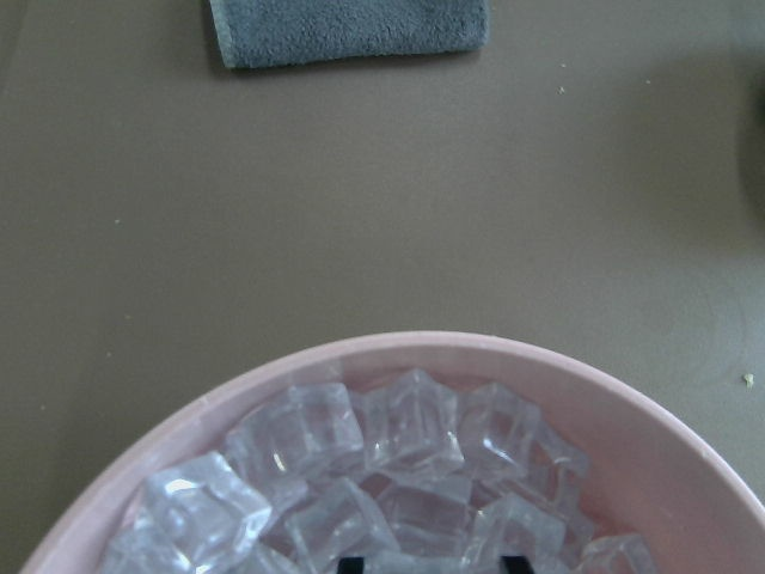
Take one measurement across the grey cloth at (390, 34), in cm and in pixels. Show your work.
Real size ≈ 12.1 cm
Edges: (218, 34), (488, 34)
Size in pixels = 488 − 218 = 270 px
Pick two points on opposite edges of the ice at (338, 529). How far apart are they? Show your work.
Real size ≈ 2.6 cm
Edges: (296, 551), (379, 509)
Size in pixels = √((379 − 296)² + (551 − 509)²) = 93 px
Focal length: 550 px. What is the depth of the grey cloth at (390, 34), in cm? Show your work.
Distance = focal length × real size / size in pixels = 550 × 12.1 / 270 = 24.6 cm
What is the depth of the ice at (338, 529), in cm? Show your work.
Distance = focal length × real size / size in pixels = 550 × 2.6 / 93 = 15.4 cm
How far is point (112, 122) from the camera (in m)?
0.235
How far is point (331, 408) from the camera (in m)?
0.150
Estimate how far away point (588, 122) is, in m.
0.266
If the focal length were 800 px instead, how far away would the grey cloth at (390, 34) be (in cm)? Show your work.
Distance = focal length × real size / size in pixels = 800 × 12.1 / 270 = 35.9 cm
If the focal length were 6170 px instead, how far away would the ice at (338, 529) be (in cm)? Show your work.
Distance = focal length × real size / size in pixels = 6170 × 2.6 / 93 = 172.5 cm
